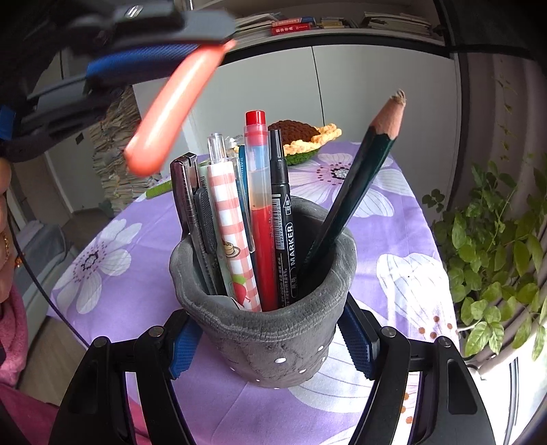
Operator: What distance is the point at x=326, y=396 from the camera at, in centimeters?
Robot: 10 cm
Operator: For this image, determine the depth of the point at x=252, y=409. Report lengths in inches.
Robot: 4 in
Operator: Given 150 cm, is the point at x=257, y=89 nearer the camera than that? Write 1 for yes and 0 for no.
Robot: 1
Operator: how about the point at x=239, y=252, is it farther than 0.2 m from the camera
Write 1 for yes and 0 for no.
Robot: 0
